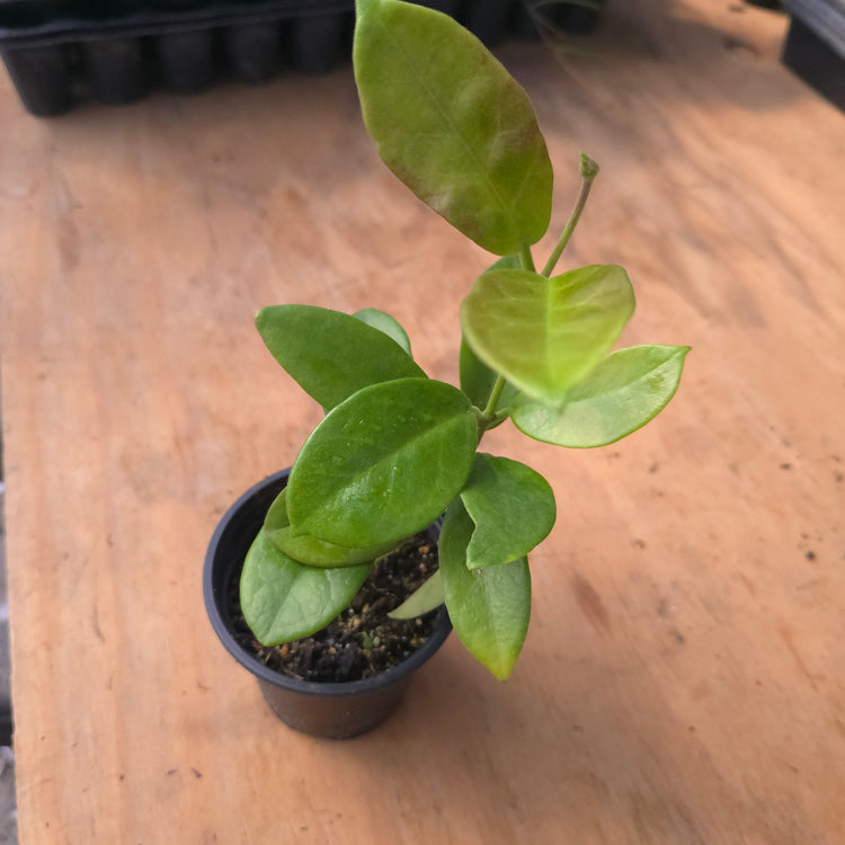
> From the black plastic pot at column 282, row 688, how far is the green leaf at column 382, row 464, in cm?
9.5
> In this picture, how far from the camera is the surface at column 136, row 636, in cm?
47.5
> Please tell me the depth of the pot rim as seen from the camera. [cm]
40.3
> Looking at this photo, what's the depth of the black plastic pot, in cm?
40.6
